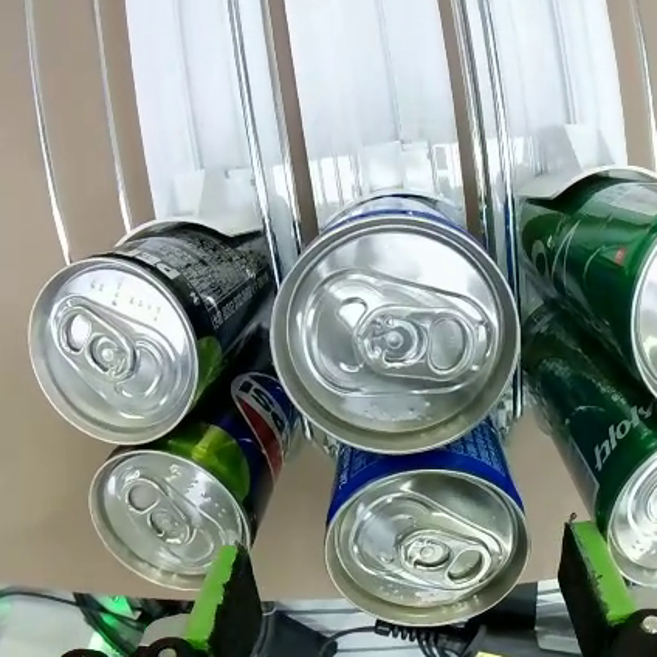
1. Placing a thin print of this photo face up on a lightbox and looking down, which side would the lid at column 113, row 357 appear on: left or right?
left
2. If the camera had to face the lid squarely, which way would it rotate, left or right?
left
